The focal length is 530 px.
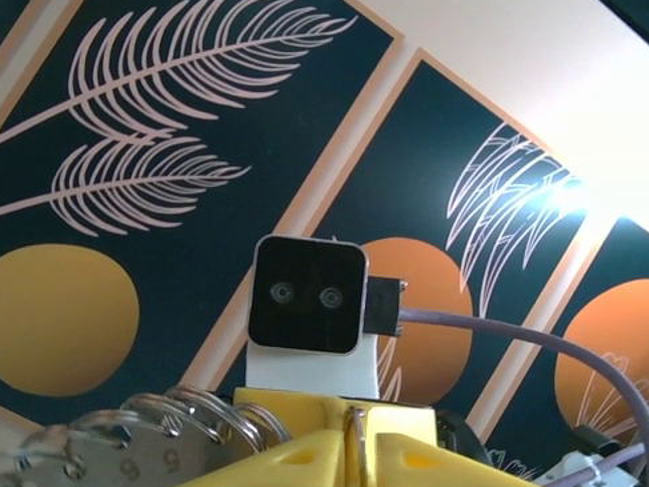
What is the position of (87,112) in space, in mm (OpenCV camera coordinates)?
(-264, -145, 605)

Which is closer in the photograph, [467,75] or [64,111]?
[64,111]

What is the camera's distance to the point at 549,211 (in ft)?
2.290

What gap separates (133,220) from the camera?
618mm

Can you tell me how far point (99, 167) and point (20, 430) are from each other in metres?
0.313

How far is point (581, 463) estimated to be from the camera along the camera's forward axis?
0.330 metres

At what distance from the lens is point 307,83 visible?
25.18 inches

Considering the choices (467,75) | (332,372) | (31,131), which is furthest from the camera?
(467,75)

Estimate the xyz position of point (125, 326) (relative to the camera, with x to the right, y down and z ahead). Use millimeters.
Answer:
(-231, 97, 623)

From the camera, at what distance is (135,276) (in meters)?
0.622

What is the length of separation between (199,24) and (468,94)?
0.336 m

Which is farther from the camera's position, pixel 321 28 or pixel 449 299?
pixel 449 299

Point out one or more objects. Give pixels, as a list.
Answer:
- keyring (355, 478)

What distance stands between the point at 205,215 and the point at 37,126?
0.203 m

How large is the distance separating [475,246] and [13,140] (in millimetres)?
557

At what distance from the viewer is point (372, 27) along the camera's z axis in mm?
648

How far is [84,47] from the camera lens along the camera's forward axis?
0.601m

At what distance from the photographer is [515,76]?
2.229ft
